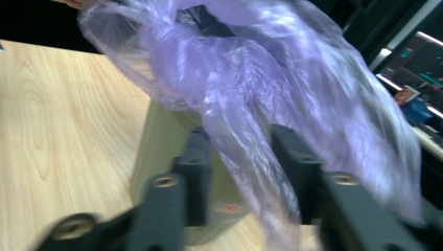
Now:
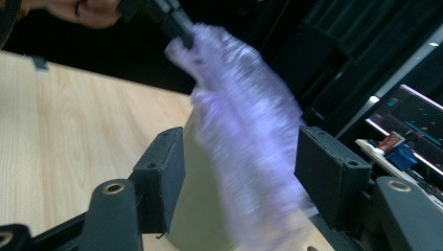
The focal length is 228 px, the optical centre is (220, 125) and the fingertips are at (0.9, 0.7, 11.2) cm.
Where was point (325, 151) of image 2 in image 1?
[284, 148]
